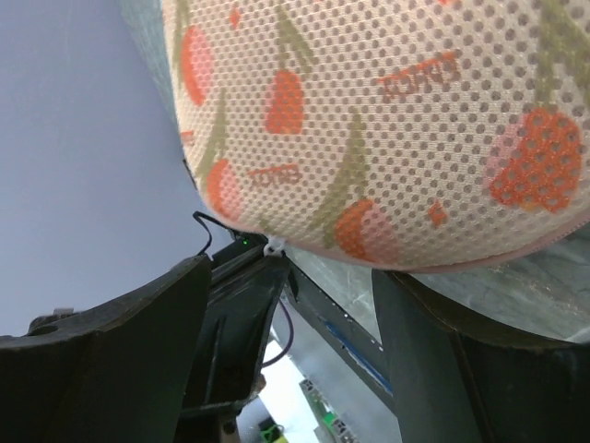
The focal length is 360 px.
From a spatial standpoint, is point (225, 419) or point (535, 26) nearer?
point (535, 26)

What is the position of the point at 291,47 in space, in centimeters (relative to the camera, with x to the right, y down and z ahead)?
(-0.3, -5.4, 11.4)

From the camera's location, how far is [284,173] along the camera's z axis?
12.6 cm

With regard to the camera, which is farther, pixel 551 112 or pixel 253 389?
pixel 253 389

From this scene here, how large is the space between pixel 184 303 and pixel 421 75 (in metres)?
0.097

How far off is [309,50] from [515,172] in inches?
2.67

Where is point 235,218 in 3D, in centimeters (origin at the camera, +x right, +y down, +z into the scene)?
(-2.7, -0.1, 14.8)

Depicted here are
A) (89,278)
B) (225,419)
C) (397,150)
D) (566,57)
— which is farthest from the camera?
(89,278)

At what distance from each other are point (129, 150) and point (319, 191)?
63.1 centimetres

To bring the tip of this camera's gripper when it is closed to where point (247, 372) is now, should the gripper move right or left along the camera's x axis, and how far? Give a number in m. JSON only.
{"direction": "left", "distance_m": 0.022}

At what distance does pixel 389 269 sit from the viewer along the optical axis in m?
0.123

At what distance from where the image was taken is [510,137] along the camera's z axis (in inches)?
3.30

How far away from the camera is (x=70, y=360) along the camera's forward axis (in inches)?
2.41

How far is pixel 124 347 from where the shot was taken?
7.9 centimetres

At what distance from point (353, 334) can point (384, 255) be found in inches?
11.64

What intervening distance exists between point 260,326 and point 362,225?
0.090 meters

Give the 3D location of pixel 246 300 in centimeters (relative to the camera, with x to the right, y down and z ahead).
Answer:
(-2.5, 3.6, 16.2)

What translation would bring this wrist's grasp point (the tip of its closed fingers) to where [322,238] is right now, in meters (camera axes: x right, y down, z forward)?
(0.012, -0.012, -0.023)

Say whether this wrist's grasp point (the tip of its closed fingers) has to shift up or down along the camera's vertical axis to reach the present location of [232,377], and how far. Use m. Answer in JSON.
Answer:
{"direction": "down", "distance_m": 0.062}

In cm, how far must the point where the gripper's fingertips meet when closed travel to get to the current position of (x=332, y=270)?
20.1

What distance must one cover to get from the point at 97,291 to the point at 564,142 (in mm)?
817

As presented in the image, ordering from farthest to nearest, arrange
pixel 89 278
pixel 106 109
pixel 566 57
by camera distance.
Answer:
pixel 89 278, pixel 106 109, pixel 566 57

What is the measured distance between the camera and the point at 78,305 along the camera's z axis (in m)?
0.719

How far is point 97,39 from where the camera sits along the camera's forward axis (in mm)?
554

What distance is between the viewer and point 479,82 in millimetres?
84

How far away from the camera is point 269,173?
130mm

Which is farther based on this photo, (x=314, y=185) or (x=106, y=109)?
(x=106, y=109)
